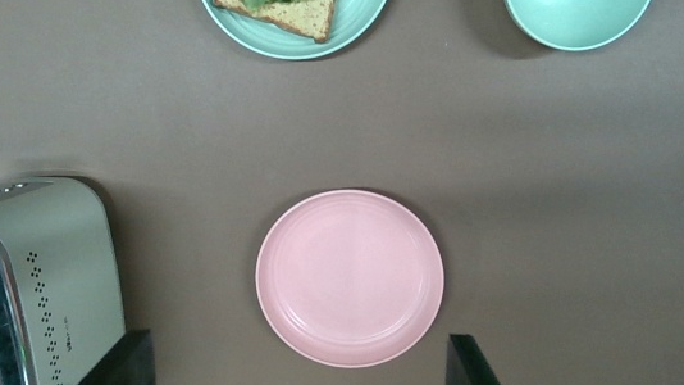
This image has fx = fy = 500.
The breadth of the pink plate is about 7.8 inches.
Of the pink plate and the toaster, the camera is farther from the pink plate.
